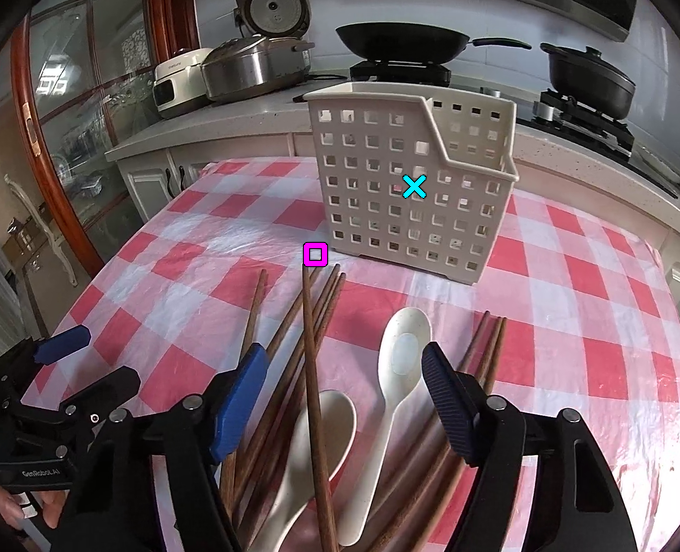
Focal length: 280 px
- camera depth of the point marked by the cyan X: 18.0 cm
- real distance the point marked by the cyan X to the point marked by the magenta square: 12.0 cm
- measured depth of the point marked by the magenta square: 26.5 cm
